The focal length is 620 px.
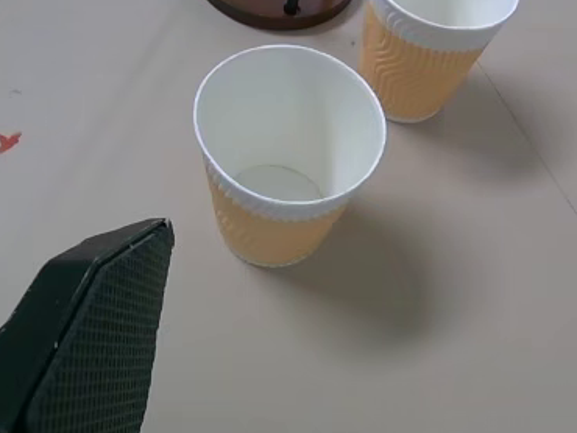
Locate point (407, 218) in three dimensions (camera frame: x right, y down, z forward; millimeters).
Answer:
(62, 1, 317)

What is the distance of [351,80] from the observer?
0.25m

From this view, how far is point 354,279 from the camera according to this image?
0.976ft

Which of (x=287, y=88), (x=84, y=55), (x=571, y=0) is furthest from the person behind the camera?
(x=571, y=0)

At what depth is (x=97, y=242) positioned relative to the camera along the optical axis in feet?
0.29

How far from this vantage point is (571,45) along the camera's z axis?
0.39m

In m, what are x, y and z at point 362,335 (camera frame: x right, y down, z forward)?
(0.034, 0.054, 0.286)

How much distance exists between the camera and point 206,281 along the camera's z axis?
287 mm

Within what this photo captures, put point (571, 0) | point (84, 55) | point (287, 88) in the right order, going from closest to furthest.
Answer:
1. point (287, 88)
2. point (84, 55)
3. point (571, 0)

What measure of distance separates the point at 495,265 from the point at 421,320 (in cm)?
5.2

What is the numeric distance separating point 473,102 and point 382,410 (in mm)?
189

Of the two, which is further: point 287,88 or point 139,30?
point 139,30

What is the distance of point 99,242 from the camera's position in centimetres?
8.8

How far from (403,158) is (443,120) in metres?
0.04

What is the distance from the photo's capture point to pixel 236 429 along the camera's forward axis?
260 mm

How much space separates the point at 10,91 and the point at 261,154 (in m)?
0.13

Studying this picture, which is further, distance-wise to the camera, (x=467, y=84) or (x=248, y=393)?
(x=467, y=84)

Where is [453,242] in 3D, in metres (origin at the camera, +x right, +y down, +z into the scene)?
(0.085, 0.013, 0.314)

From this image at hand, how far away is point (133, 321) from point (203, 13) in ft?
1.01

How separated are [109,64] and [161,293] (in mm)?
263

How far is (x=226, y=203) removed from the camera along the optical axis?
0.810 ft

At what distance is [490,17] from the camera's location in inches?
11.89
